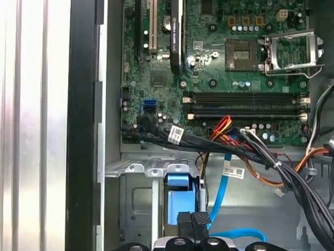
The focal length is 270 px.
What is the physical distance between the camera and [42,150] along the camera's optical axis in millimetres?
383

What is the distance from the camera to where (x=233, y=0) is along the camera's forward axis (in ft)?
1.17

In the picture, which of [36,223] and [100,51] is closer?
[100,51]

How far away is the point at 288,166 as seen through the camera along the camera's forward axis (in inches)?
11.32

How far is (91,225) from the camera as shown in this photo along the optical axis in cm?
19.9

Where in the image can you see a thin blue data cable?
[219,189]

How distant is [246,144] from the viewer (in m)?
0.29

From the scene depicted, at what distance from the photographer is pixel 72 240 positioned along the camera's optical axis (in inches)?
7.75

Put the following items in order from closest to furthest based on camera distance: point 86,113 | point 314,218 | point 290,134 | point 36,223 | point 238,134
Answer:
point 86,113 < point 314,218 < point 238,134 < point 290,134 < point 36,223

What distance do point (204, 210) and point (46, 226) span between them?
0.27m

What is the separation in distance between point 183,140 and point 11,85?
0.896 feet

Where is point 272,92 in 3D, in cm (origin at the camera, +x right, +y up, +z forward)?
(13.7, 4.2, 34.1)

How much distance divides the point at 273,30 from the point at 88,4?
254 millimetres

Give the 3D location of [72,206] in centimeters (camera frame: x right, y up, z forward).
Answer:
(-6.9, -5.9, 19.8)

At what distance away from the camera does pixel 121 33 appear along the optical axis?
0.36 m

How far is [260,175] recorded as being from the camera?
0.36 meters

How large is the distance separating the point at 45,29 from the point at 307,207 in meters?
0.40

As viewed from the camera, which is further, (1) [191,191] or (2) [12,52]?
(2) [12,52]
